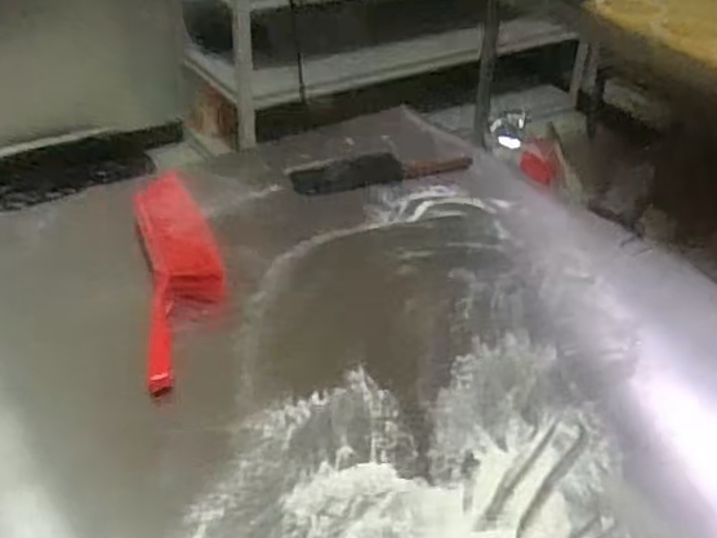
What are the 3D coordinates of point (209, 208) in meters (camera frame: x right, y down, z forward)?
(-0.212, -0.086, 1.192)

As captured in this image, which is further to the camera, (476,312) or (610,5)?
(610,5)

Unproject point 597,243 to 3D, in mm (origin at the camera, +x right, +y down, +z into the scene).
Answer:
(340, -37, 1167)

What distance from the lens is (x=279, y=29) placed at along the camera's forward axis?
2722 mm

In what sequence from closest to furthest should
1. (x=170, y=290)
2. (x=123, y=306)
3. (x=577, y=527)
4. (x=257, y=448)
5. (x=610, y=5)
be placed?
1. (x=577, y=527)
2. (x=257, y=448)
3. (x=170, y=290)
4. (x=123, y=306)
5. (x=610, y=5)

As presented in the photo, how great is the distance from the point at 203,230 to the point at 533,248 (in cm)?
44.8

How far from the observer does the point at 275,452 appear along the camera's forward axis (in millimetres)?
829

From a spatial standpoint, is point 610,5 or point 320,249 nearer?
point 320,249

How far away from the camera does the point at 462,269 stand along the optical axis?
1095 millimetres

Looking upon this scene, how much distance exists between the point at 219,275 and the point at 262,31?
1902mm

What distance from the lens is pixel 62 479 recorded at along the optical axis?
4.448 ft

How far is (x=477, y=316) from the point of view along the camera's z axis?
1016 mm

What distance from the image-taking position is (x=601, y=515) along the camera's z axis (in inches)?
30.34

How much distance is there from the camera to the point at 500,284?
1074mm

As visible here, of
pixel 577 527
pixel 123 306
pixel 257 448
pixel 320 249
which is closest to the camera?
pixel 577 527

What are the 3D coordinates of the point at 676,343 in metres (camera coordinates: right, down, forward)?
(0.395, 0.093, 1.017)

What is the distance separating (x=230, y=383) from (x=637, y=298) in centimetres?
52.7

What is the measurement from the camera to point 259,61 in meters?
2.800

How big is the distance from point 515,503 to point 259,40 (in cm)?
225.5

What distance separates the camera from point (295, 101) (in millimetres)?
2853

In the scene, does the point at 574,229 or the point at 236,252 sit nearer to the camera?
the point at 236,252

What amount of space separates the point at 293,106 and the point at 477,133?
0.666 meters

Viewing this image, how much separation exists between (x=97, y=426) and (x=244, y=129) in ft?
5.649
